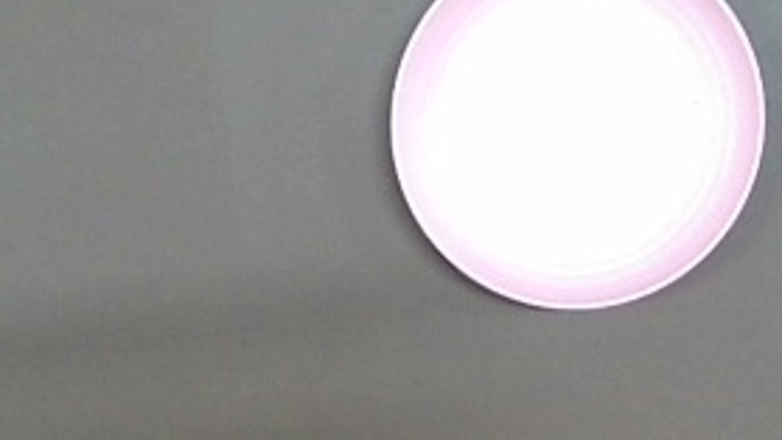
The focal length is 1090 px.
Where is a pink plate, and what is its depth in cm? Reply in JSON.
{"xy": [575, 99], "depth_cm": 58.0}
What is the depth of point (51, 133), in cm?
59.8
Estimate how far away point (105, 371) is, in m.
0.619
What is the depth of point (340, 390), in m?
0.617
